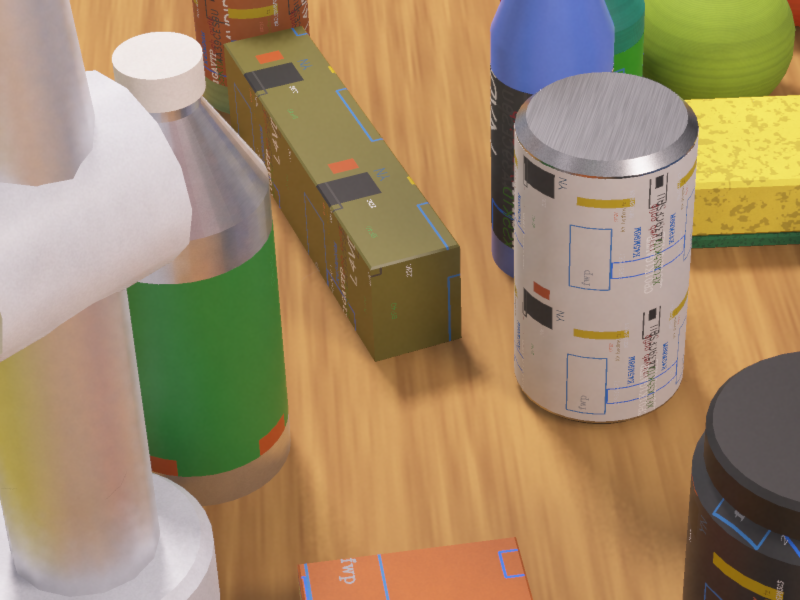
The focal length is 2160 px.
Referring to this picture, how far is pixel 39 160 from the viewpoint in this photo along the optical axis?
0.614m

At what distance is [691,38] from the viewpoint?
94.8 centimetres

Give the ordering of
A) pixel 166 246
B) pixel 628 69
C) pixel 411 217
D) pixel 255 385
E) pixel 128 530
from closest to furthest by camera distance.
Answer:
pixel 166 246, pixel 128 530, pixel 255 385, pixel 411 217, pixel 628 69

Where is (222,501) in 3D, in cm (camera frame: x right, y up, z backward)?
(-6.6, -7.5, -79.7)

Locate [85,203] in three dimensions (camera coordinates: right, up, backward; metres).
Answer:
(-0.091, 0.028, -0.624)

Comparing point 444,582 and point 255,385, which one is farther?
point 255,385

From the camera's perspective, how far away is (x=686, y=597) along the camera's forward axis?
0.684m

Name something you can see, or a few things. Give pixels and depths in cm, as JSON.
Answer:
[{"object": "box", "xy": [346, 195], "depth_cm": 86.9}]

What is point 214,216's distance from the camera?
0.725 meters

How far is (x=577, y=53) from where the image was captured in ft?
2.718

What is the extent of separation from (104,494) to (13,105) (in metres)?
0.147

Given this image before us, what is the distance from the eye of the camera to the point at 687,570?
679 millimetres

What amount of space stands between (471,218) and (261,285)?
0.650ft

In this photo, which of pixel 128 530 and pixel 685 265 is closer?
pixel 128 530

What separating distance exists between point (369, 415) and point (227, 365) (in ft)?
0.299

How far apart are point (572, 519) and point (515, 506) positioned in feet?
0.071

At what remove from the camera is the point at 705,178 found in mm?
895

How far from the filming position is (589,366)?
0.804 m
